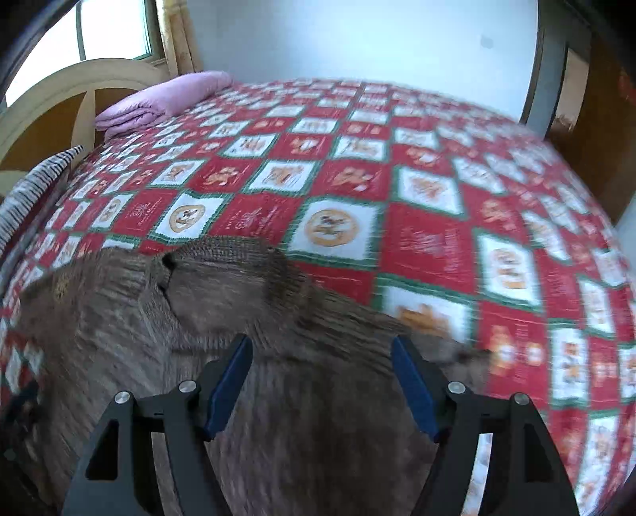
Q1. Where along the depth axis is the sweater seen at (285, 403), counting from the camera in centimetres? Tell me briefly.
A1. Depth: 13.8 cm.

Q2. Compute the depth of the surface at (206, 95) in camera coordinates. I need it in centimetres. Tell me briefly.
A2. 76.5 cm or so.

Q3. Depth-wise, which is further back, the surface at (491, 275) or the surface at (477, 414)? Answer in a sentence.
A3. The surface at (491, 275) is the farther one.

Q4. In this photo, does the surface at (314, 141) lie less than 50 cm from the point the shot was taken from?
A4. yep

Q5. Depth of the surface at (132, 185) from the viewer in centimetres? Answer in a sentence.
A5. Its depth is about 34.2 cm.

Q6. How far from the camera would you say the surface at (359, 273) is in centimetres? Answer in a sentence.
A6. It's 20.4 cm away.

